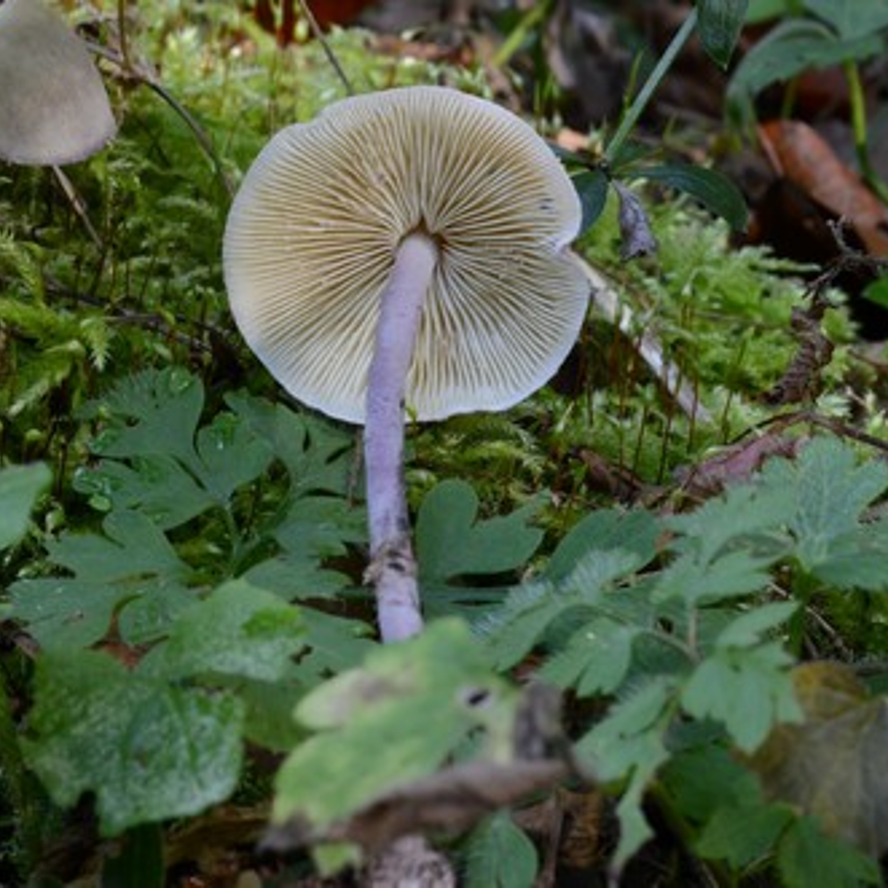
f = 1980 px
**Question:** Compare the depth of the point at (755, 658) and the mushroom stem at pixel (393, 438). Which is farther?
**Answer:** the mushroom stem at pixel (393, 438)

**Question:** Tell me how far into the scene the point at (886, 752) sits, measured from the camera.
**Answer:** 0.182 m

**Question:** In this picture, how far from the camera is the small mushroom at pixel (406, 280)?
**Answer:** 0.261 m

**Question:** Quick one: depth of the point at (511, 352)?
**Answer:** 0.271 m

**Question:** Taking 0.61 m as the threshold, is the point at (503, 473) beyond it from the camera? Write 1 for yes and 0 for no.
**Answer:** 0

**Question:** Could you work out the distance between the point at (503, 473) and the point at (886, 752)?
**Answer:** 0.085 m

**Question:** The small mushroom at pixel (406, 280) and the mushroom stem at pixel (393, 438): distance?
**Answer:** 0.027 m

